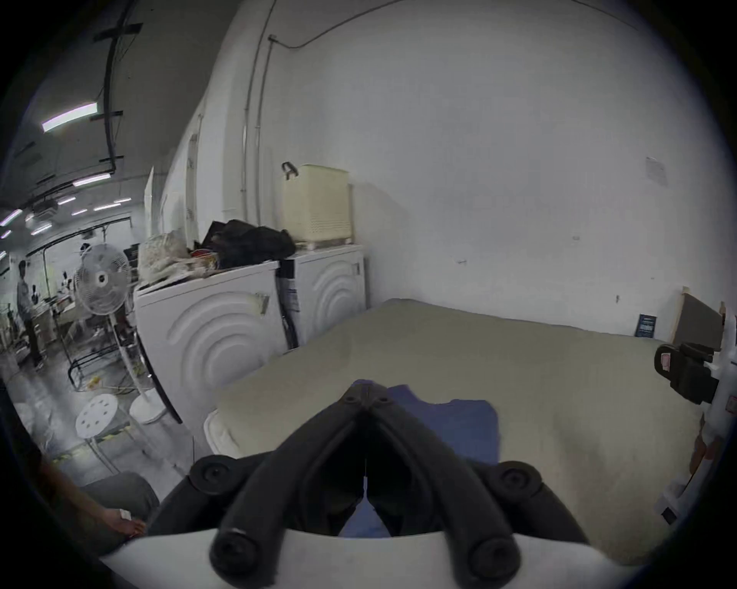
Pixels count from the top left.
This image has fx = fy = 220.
Pick the farther one: the spot at pixel [333, 250] or the spot at pixel [247, 179].
Probably the spot at pixel [247, 179].
From the viewpoint of this shot, is the spot at pixel [332, 239] under 200 centimetres away?
yes
Give me the depth of the spot at pixel [491, 303]. Answer in cm. Round it.
111 centimetres.
In this picture, how far from the camera is the spot at pixel [385, 287]? Answer in cm. Round it.
Somewhere near 147 centimetres.
Where along the depth axis is the spot at pixel [361, 339], counting from the camera? Answer in cm. Round it.
Estimated at 87 centimetres.
